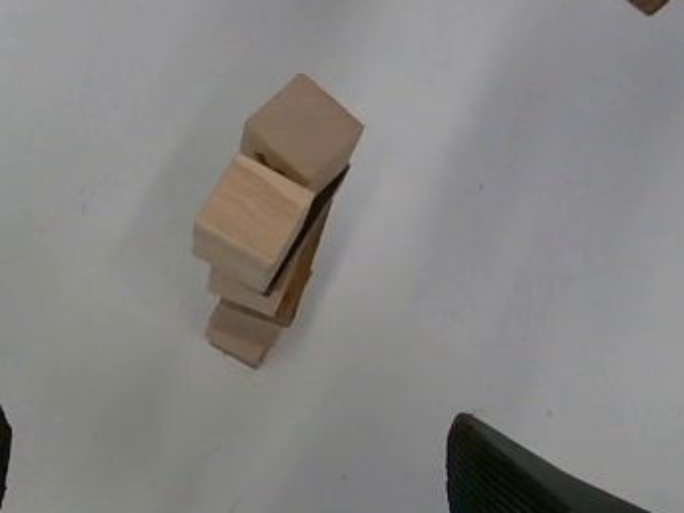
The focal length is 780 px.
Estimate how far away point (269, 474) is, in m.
0.39
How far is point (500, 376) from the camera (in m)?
0.42
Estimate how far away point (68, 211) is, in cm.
42.0
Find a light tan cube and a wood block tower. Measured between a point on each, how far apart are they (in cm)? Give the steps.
Light tan cube: at (303, 134), depth ≈ 26.5 cm
Wood block tower: at (263, 219), depth ≈ 25.3 cm
Gap in the image plane ≈ 3.4 cm
Depth gap = 26.5 - 25.3 = 1.2 cm
Distance = √(gap in the image plane² + depth gap²) = √(3.4² + 1.2²) = 3.6 cm
